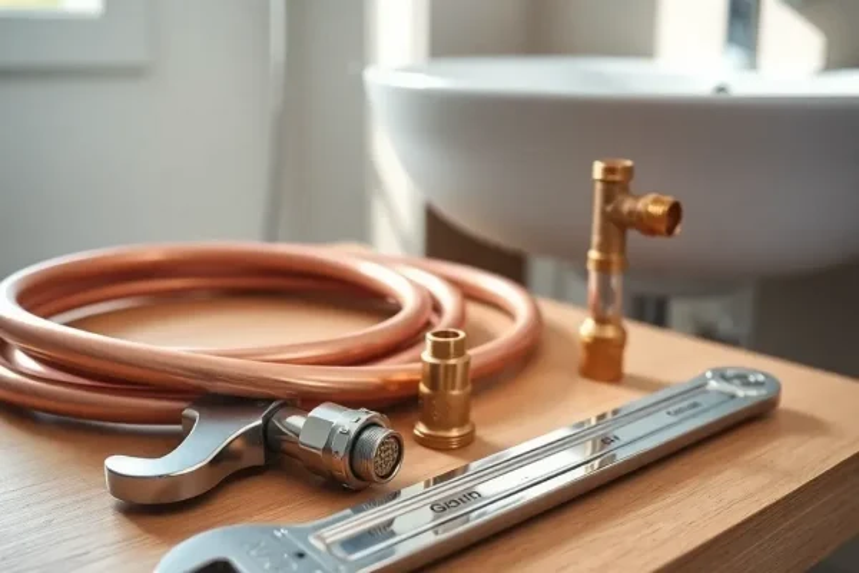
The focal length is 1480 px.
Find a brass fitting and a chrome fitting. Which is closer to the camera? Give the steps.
Brass fitting: at (613, 262), depth ≈ 74.7 cm
Chrome fitting: at (259, 444), depth ≈ 64.0 cm
Depths: 64.0 < 74.7
Closer: chrome fitting
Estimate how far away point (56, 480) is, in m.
0.630
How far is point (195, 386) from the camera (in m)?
0.660
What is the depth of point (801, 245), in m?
0.820
